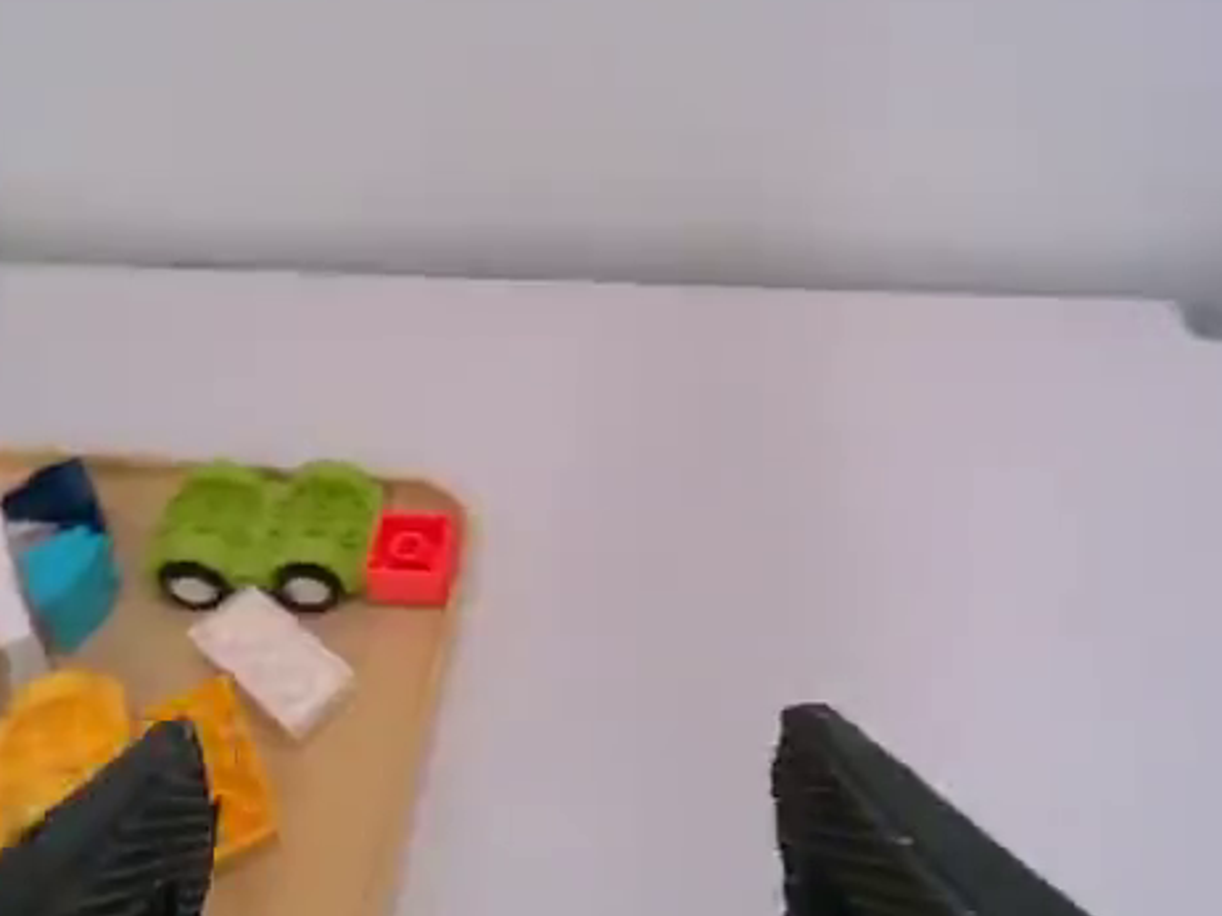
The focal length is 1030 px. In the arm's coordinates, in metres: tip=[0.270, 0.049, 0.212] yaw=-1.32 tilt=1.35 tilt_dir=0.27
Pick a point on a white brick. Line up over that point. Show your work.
White brick: at (275, 661)
Spot straight below the gripper: below the image
Gap right in the image ≈ -0.103 m
Gap up in the image ≈ 0.189 m
Image right, in the arm's axes = (cos(yaw), sin(yaw)) = (cos(-1.32), sin(-1.32)) = (0.248, -0.969)
Image up, in the arm's axes = (-sin(yaw), cos(yaw)) = (0.969, 0.248)
Move = gap right × image right + gap up × image up = -0.103 × (0.248, -0.969) + 0.189 × (0.969, 0.248) = (0.158, 0.147) m
New position = tip + move = (0.270, 0.049) + (0.158, 0.147) = (0.428, 0.196) m
Distance to move = √(0.158² + 0.147²) = 0.216 m
Lined up to begin with (within 0.02 m)? 0.216 ≥ 0.02, so no
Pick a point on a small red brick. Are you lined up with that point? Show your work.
Small red brick: at (410, 555)
Spot straight below the gripper: below the image
Gap right in the image ≈ -0.054 m
Gap up in the image ≈ 0.235 m
Image right, in the arm's axes = (cos(yaw), sin(yaw)) = (cos(-1.32), sin(-1.32)) = (0.248, -0.969)
Image up, in the arm's axes = (-sin(yaw), cos(yaw)) = (0.969, 0.248)
Move = gap right × image right + gap up × image up = -0.054 × (0.248, -0.969) + 0.235 × (0.969, 0.248) = (0.214, 0.111) m
New position = tip + move = (0.270, 0.049) + (0.214, 0.111) = (0.484, 0.160) m
Distance to move = √(0.214² + 0.111²) = 0.241 m
Lined up (within 0.02 m)? 0.241 ≥ 0.02, so no
